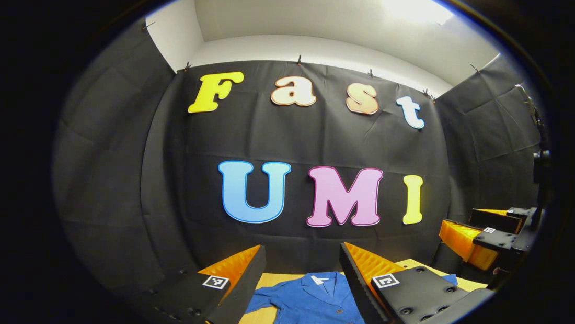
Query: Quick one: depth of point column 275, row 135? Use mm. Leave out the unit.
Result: 763
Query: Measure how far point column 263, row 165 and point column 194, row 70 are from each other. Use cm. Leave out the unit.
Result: 99
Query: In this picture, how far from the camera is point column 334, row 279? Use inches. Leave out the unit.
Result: 21
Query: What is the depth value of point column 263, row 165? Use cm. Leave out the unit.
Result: 73
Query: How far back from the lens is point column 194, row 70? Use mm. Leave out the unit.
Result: 905
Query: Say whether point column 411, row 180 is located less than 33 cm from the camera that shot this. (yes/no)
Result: No.
